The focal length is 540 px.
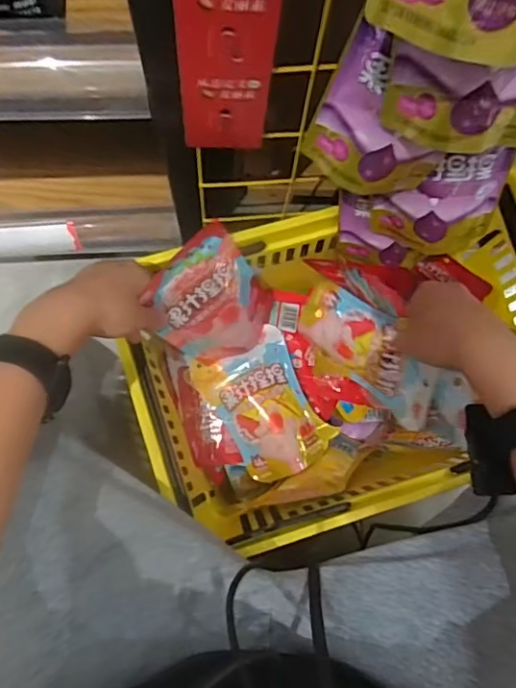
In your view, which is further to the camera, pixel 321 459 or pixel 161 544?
pixel 321 459

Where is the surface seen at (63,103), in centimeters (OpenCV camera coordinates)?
(-14.3, -17.4, 42.0)

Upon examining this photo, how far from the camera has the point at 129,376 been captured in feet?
1.607

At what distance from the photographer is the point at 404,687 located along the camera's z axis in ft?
1.162

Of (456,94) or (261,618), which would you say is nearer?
(456,94)

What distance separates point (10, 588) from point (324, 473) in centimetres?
33.4

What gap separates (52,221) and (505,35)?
519 millimetres

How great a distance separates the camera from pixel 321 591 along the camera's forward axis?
15.52 inches

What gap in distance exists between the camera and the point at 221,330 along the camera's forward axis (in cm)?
55.7

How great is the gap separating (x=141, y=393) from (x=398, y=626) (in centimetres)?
29.0

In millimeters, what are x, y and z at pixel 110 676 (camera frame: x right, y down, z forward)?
(-107, 243, 365)

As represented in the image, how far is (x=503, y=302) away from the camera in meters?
0.602

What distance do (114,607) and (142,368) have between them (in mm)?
213

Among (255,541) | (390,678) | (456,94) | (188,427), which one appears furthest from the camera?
(188,427)

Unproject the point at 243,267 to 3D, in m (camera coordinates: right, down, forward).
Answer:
(-0.014, -0.073, 0.548)

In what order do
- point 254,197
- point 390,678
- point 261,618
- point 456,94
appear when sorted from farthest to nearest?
point 254,197, point 261,618, point 390,678, point 456,94

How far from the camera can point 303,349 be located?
2.037 ft

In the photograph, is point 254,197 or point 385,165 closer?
point 385,165

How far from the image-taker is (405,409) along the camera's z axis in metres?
0.521

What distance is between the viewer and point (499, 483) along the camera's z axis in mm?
394

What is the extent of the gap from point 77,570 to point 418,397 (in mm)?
332

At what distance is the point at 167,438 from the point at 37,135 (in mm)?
437

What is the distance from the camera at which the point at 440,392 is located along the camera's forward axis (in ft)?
1.593
